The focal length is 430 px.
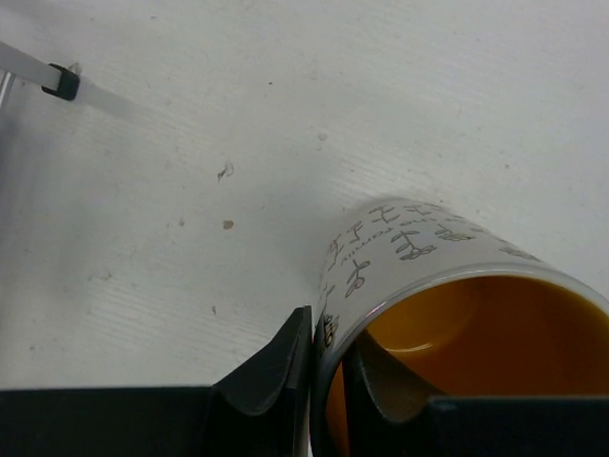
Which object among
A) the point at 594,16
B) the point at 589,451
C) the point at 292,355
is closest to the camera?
the point at 589,451

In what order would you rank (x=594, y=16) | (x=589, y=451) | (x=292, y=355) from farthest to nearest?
(x=594, y=16)
(x=292, y=355)
(x=589, y=451)

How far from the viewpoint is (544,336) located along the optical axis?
13.4 cm

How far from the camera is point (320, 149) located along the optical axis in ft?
0.743

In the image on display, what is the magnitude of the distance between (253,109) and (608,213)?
0.667 feet

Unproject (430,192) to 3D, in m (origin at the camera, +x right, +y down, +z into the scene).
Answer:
(0.068, -0.019, 0.228)

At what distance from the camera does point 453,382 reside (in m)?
0.168

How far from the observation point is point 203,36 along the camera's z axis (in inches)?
8.69

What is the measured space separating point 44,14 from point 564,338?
0.266m

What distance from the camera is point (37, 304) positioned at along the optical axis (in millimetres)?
234

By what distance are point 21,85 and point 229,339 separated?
16.6 cm

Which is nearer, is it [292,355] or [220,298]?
[292,355]

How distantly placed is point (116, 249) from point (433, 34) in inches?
7.87

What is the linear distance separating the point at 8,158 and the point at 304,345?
205 millimetres

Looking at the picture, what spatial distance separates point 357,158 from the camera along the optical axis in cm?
22.7

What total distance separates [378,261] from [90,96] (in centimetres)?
18.0

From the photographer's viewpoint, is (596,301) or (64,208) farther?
(64,208)

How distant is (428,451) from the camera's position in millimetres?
29

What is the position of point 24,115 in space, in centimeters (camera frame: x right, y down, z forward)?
(-14.1, -5.7, 22.4)

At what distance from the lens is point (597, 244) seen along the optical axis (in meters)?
0.231

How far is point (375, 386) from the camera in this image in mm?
74

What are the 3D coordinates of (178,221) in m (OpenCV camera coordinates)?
(-0.066, -0.003, 0.230)
